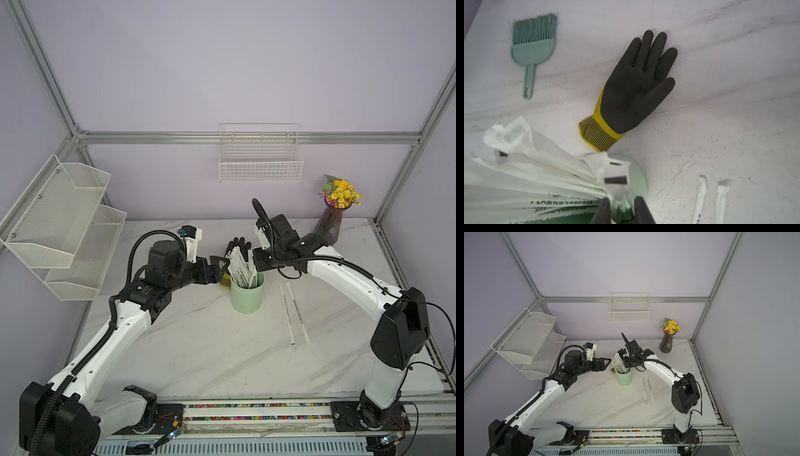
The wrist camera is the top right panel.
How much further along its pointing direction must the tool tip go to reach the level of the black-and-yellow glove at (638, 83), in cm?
20.8 cm
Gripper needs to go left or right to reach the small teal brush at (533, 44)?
left
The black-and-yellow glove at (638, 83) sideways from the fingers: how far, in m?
right: 0.029 m
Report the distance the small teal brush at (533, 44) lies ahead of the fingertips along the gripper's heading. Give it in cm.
32.6 cm
